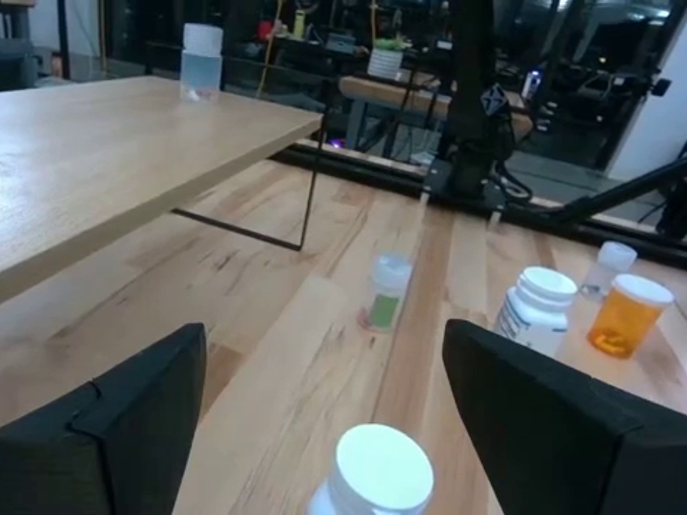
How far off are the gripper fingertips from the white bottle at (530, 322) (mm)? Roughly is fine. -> 296 millimeters
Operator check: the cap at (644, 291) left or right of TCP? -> Right
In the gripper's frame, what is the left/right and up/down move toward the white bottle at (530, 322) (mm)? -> Right 175 millimeters; down 104 millimeters
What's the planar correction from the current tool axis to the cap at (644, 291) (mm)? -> Right 306 millimeters; down 104 millimeters
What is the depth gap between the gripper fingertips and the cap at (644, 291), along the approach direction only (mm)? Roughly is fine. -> 274 millimeters
